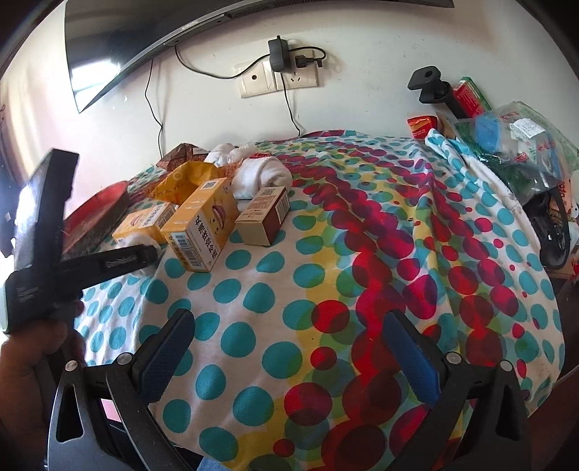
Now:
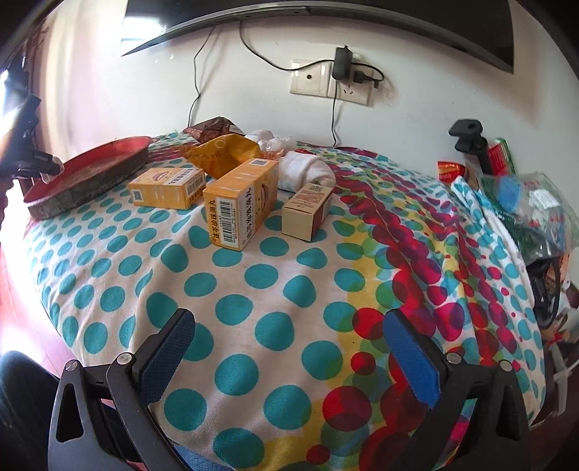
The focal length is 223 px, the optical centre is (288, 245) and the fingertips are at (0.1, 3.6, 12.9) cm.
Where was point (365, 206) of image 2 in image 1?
[326, 192]
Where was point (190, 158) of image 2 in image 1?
[155, 197]
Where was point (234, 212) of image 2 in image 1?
[189, 242]
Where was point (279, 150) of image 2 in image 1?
[240, 160]
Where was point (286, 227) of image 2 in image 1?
[245, 238]
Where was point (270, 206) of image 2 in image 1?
[232, 221]
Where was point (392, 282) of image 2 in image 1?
[352, 268]
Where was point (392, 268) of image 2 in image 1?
[351, 253]
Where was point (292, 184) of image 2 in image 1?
[249, 192]
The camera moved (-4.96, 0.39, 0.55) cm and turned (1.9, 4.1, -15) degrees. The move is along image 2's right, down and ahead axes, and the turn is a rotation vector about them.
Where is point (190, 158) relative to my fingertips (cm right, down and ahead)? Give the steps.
Same point in image 1: (155, 197)
Lens distortion: too large to triangulate
Depth ≈ 22.2 cm
Right of the camera ≈ -11.2 cm
Down from the camera ≈ -10.0 cm
Offset = (right, down, depth) - fingertips = (-11.2, -10.0, 22.2) - (0.1, 3.6, 12.9) = (-11.3, -13.6, 9.3) cm
Between the fingers? no
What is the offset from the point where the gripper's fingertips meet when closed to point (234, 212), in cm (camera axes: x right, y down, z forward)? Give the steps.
Same point in image 1: (189, 242)
Lens distortion: too large to triangulate
Depth ≈ 15.5 cm
Right of the camera ≈ -3.9 cm
Down from the camera ≈ -2.4 cm
Offset = (right, down, depth) - fingertips = (-3.9, -2.4, 15.5) - (0.1, 3.6, 12.9) = (-4.0, -6.0, 2.6) cm
Between the fingers? no
